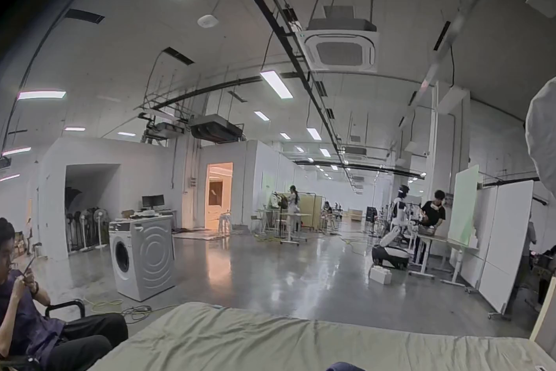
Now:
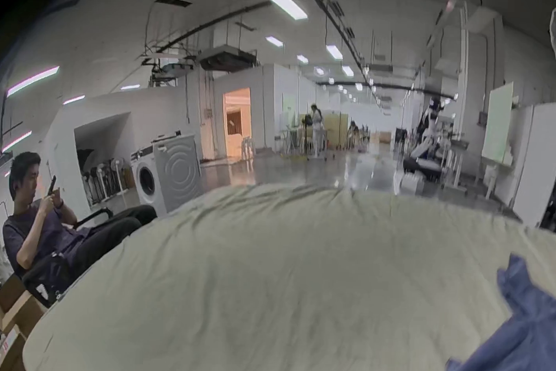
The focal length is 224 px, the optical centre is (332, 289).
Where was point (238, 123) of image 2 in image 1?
[219, 193]
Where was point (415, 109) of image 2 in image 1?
[385, 188]
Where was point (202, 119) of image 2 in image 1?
[186, 187]
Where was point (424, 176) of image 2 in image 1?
[392, 266]
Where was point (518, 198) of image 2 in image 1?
[483, 280]
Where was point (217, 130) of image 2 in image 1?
[198, 200]
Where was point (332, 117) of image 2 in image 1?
[307, 198]
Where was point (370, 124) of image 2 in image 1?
[343, 203]
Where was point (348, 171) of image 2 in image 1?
[319, 257]
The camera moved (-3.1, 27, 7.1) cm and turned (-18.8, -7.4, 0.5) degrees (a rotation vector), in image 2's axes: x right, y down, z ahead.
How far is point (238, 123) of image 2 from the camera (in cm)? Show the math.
Same point in image 1: (219, 193)
Lens distortion: too large to triangulate
Depth ≈ 530.0 cm
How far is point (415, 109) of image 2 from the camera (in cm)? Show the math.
Same point in image 1: (385, 188)
Lens distortion: too large to triangulate
Depth ≈ 479.2 cm
